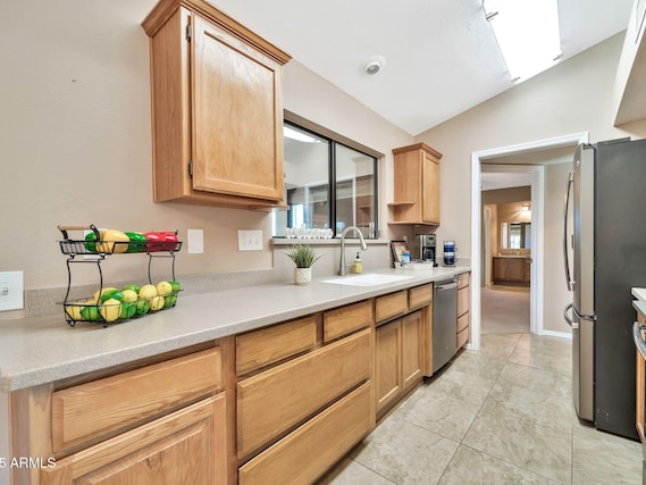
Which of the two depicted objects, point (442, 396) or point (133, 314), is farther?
point (442, 396)

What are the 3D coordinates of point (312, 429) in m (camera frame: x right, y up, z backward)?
(-0.04, -0.80, -1.23)

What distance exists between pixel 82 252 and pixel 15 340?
306mm

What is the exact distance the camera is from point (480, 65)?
243 cm

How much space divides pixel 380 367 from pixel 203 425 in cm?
115

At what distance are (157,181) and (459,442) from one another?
2117 mm

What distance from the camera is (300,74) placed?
2.04m

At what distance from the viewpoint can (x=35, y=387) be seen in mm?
643

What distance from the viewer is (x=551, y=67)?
2679mm

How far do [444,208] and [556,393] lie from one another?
6.42ft

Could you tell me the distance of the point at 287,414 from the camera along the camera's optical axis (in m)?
1.12

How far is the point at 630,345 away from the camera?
152 centimetres

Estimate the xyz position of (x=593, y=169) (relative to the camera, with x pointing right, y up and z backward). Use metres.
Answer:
(1.60, 0.43, -1.61)

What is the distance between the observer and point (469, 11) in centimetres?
189

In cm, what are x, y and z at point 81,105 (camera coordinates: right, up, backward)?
(-95, 54, -119)

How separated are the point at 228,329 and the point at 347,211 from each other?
1973 mm

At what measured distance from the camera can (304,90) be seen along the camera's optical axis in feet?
6.83

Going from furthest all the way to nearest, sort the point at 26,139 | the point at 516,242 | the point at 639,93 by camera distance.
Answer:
the point at 516,242 > the point at 639,93 > the point at 26,139

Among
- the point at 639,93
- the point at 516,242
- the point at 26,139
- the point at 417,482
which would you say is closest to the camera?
the point at 26,139

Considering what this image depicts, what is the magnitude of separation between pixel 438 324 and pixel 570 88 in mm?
2539

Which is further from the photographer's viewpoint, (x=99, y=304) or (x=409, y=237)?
(x=409, y=237)

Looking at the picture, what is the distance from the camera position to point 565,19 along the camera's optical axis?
214 cm
